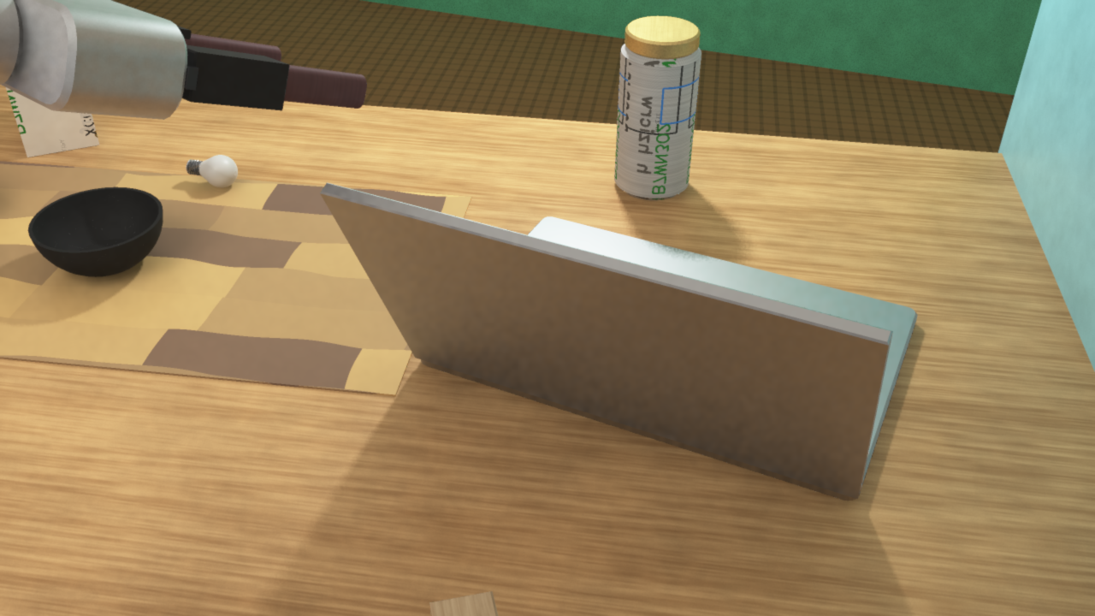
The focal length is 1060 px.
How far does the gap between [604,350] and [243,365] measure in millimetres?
288

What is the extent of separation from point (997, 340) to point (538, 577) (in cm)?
41.2

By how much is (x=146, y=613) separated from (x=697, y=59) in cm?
59.8

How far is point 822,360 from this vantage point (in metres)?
0.525

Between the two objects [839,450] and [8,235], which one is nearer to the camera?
[839,450]

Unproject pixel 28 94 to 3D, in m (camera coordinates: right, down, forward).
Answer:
(-0.240, -0.099, 0.491)

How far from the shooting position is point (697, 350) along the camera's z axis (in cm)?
57.1

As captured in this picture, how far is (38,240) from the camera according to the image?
837 millimetres

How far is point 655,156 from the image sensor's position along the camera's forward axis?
927 millimetres

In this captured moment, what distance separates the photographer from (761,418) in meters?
0.610

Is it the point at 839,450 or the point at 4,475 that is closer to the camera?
the point at 839,450

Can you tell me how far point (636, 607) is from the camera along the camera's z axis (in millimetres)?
592

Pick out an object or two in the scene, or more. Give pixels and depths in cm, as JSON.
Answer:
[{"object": "bowl", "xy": [98, 229], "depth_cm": 88.6}, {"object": "jar", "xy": [657, 107], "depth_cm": 90.0}]

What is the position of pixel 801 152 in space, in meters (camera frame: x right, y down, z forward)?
(0.248, -0.152, 1.039)

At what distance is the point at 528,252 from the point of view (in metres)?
0.556

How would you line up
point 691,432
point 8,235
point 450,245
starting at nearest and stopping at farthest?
point 450,245 < point 691,432 < point 8,235

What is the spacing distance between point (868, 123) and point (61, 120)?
204.7cm

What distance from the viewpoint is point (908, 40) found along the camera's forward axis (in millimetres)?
2764
